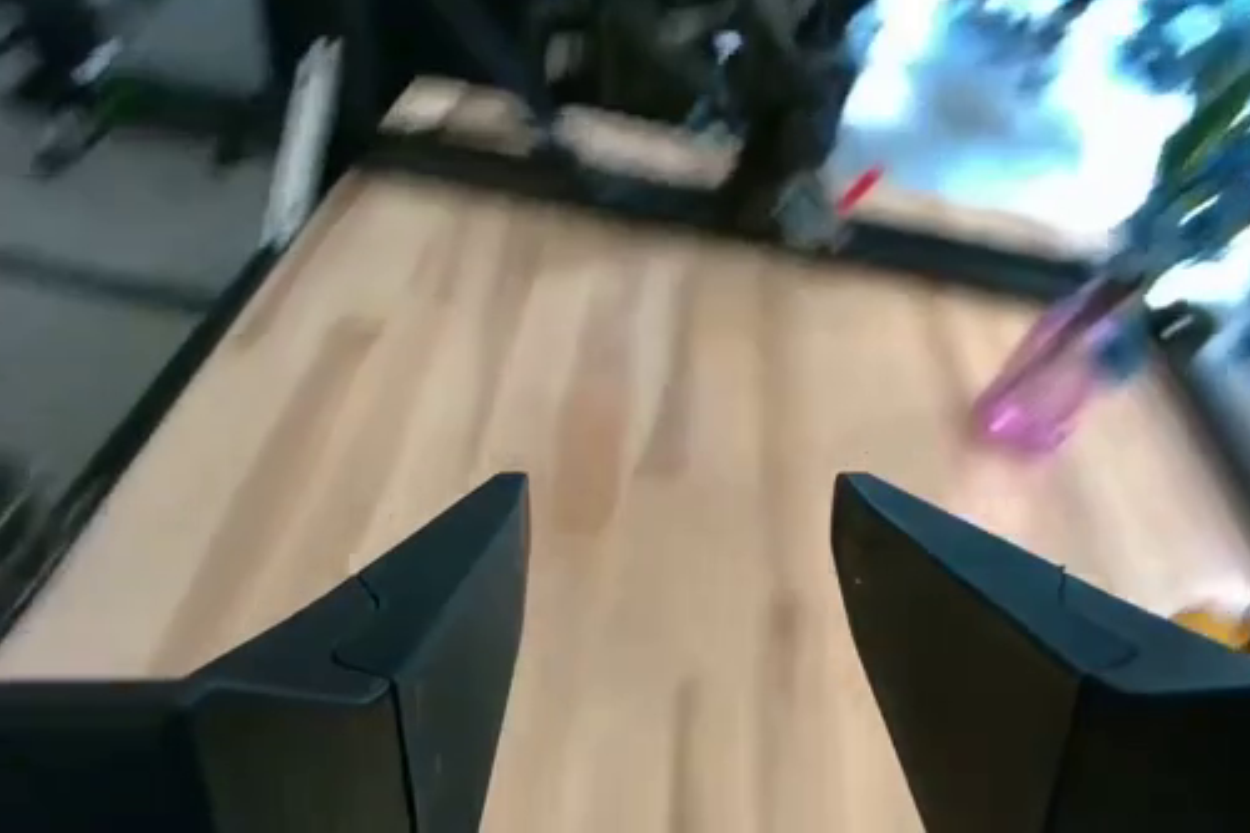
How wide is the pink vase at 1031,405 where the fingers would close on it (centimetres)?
5.7
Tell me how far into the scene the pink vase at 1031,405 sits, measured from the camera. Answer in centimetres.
57.3
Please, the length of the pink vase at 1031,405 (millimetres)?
136
